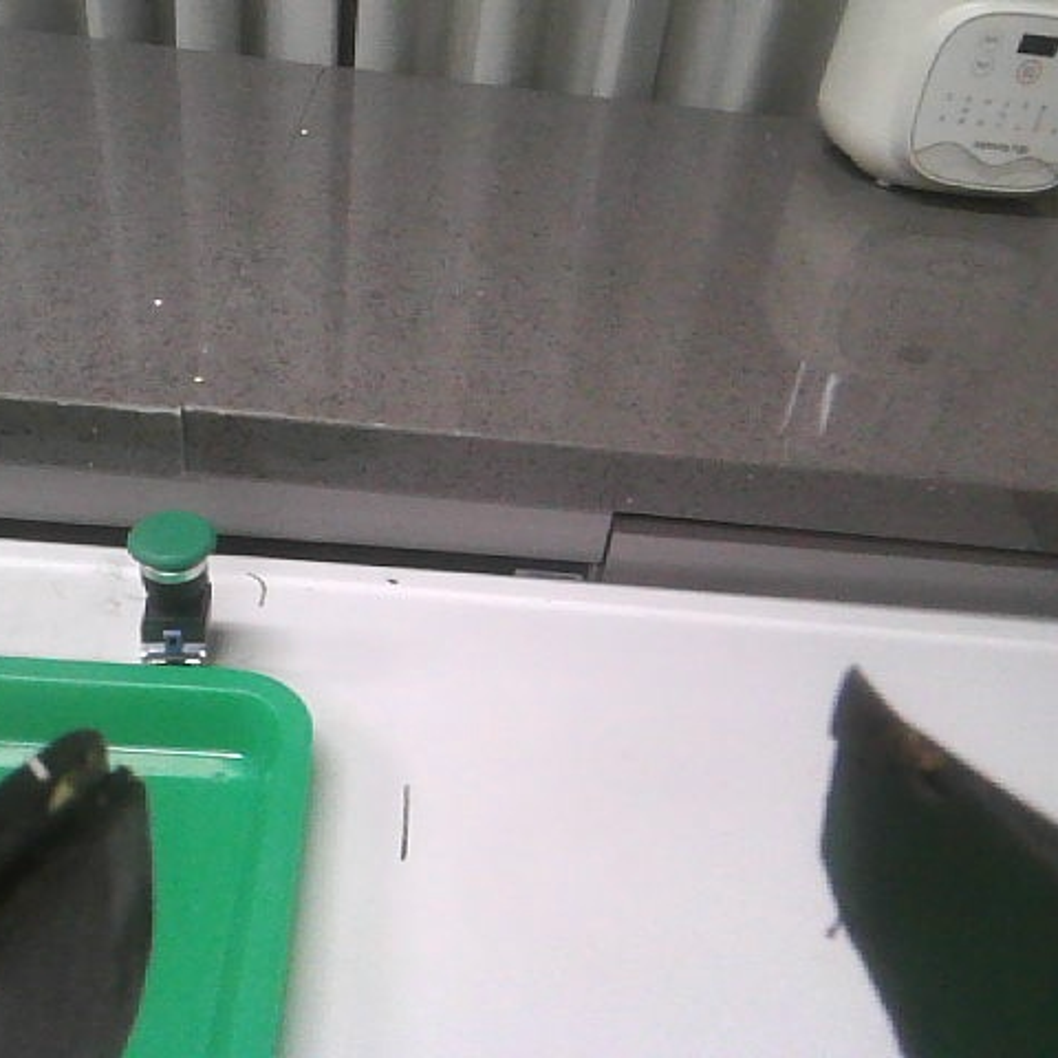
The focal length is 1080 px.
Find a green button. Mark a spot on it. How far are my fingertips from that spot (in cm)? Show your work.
Where the fingertips would meet: pixel (483, 801), depth ≈ 11.7 cm
Green button: pixel (170, 541), depth ≈ 48.4 cm
Ahead = object depth - fingertip depth = 48.4 - 11.7 = 36.7 cm
Right of the fingertips ≈ -13.0 cm
Down from the fingertips ≈ -1.5 cm
Straight-line distance = sqrt(ahead^2 + right^2 + down^2) = sqrt(36.7^2 + (-13.0)^2 + (-1.5)^2) = 39.0 cm
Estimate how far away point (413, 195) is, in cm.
79.3
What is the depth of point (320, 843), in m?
0.453
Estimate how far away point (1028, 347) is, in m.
0.701
